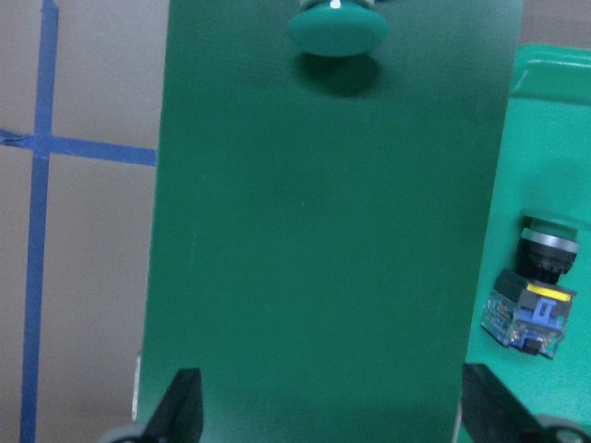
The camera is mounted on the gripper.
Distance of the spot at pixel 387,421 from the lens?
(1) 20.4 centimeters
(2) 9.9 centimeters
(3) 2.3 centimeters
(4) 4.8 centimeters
1
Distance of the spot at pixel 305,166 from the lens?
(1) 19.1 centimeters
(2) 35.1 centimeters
1
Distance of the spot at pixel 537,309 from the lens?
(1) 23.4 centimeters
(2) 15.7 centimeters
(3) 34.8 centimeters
1
